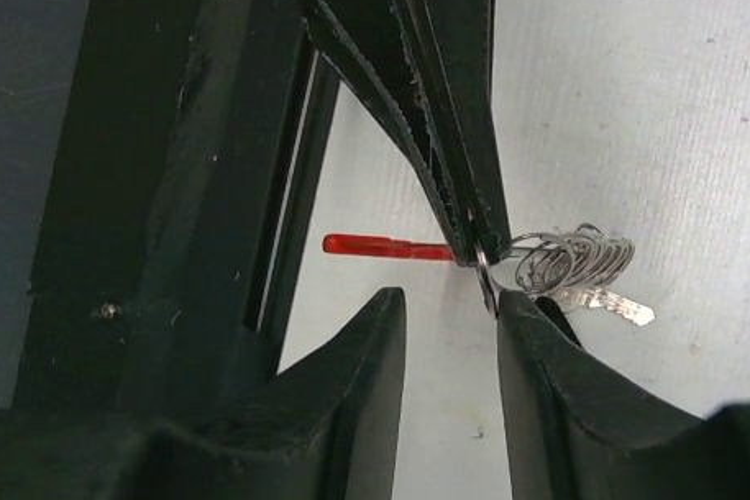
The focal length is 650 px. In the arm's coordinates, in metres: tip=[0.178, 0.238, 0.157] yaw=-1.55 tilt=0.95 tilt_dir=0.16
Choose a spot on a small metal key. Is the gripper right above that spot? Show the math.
Small metal key: at (616, 300)
Going straight down, the gripper lands at: (517, 286)
Error right in the picture: about 0.046 m
Error up in the picture: about -0.006 m
Picture right, in the arm's axes = (cos(yaw), sin(yaw)) = (cos(-1.55), sin(-1.55)) = (0.021, -1.000)
Picture up, in the arm's axes = (-sin(yaw), cos(yaw)) = (1.000, 0.021)
Move = error right * picture right + error up * picture up = 0.046 * (0.021, -1.000) + (-0.006) * (1.000, 0.021) = (-0.005, -0.046) m
Target = tip + move = (0.178, 0.238) + (-0.005, -0.046) = (0.173, 0.192) m
Length of the move = sqrt((-0.005)^2 + (-0.046)^2) = 0.046 m
Lined up (within 0.02 m)? 0.046 >= 0.02, so no
